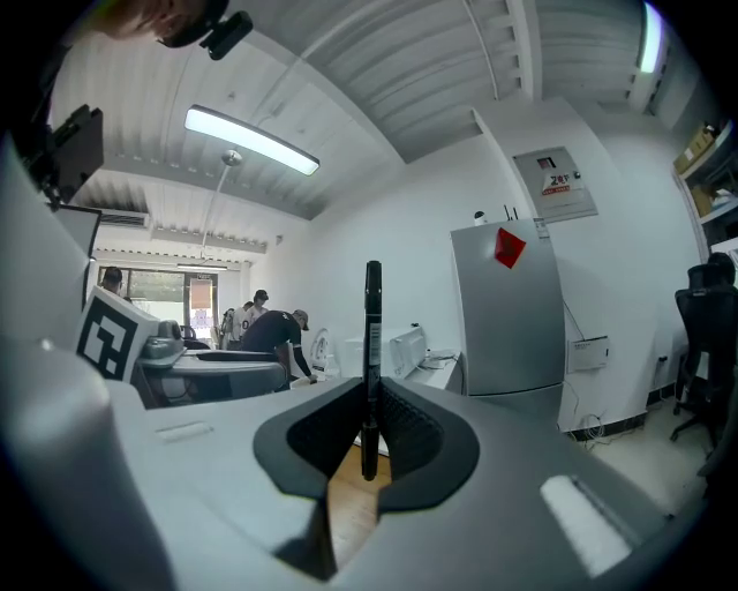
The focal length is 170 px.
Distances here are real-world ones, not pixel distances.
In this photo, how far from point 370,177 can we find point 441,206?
100.7cm

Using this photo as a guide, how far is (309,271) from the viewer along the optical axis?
246.6cm

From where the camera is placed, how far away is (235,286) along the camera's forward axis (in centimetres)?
430.1

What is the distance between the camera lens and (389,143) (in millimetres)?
1317

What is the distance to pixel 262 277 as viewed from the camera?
3.639 metres

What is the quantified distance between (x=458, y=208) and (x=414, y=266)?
0.623m

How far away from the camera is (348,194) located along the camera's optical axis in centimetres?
206.1

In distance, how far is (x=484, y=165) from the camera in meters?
1.125

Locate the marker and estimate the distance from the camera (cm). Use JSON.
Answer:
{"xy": [373, 345], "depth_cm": 10.1}

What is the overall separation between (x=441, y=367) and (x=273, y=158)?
6.482 ft

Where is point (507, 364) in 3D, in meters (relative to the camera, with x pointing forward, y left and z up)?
(0.645, -0.626, -0.317)

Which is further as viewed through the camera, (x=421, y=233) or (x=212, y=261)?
(x=212, y=261)

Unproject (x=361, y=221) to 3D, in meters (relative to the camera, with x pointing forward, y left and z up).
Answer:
(1.910, 0.106, 0.846)

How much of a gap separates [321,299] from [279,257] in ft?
5.167

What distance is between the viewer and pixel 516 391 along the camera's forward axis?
0.614 meters

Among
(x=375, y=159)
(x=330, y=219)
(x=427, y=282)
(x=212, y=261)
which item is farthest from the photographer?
(x=212, y=261)

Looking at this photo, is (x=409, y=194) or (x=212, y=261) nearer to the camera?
(x=409, y=194)

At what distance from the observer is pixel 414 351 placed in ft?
3.025
